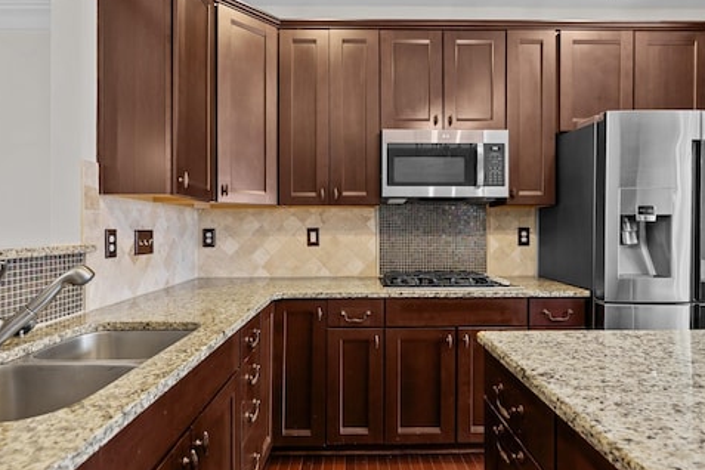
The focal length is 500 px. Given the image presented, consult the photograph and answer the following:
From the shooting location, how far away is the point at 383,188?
2854 millimetres

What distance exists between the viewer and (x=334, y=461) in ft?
8.58

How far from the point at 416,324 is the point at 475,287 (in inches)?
15.1

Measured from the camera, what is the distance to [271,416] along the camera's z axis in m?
2.55

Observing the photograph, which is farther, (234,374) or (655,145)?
(655,145)

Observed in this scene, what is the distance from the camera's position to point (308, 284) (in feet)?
9.60

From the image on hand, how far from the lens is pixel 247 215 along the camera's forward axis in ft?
10.7

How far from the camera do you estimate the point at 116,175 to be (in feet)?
6.78

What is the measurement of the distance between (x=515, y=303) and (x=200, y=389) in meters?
1.76

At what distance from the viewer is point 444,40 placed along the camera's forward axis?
115 inches

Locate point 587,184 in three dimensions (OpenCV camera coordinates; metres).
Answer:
(1.21, -0.26, 2.58)

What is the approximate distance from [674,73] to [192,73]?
8.81 feet

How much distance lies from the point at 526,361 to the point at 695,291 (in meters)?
1.80

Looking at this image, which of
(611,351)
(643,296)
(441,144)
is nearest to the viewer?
(611,351)

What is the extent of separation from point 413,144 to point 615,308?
135 cm

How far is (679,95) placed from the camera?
2921mm

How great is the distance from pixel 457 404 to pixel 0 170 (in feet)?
7.62

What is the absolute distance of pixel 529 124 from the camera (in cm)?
292

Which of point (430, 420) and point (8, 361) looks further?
point (430, 420)

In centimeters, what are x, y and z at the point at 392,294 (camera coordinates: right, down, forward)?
(21, 31, 260)

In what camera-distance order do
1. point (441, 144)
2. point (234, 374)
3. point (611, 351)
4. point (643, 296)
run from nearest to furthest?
1. point (611, 351)
2. point (234, 374)
3. point (643, 296)
4. point (441, 144)

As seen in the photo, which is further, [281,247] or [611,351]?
[281,247]

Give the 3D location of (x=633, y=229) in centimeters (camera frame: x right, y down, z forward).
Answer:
(139, -2, 245)
